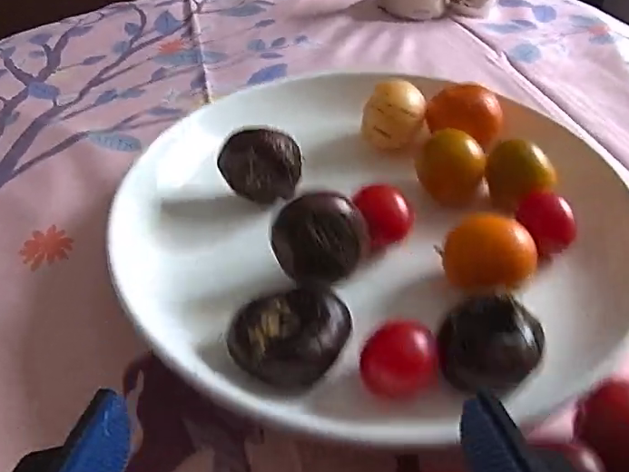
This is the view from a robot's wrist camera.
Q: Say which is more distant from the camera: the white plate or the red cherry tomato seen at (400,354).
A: white plate
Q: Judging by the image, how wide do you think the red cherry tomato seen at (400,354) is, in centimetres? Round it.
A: 3
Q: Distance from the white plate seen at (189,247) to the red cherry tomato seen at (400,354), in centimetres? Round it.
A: 12
